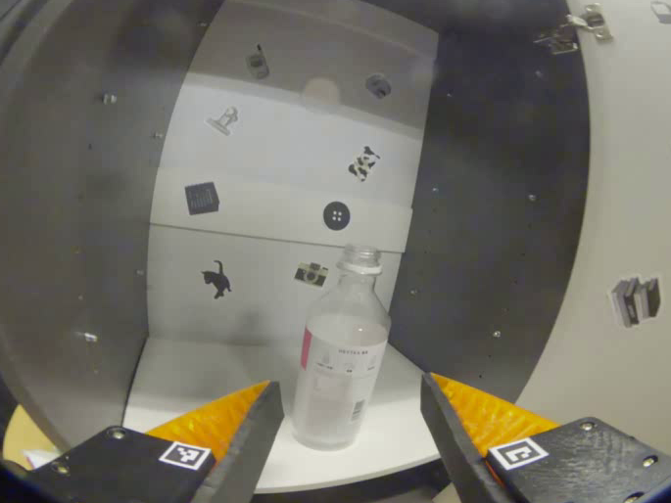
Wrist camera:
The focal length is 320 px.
1. How far into the scene is the white shelf at <187, 374>, counting from the camera in centimetres?
about 32.3 cm
2. From where this photo was taken, how far away is the spot at pixel <461, 201> in centimetres?
about 38.9 cm
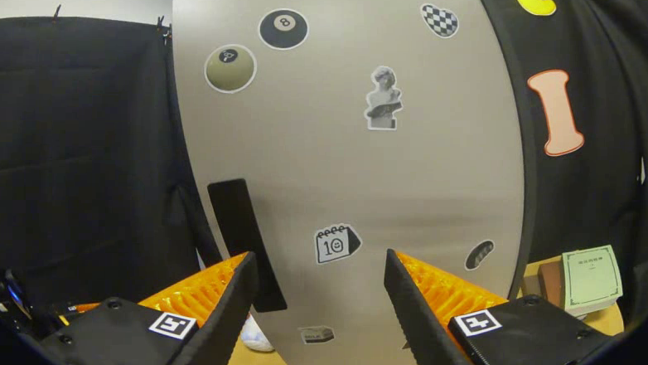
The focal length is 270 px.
3. How far into the scene is the spot at pixel <463, 25>, counting from the camera in centimetres?
about 21.1 cm
4. From where this photo was taken, how far away is the spot at pixel <466, 48> in centimetres?
about 21.8 cm
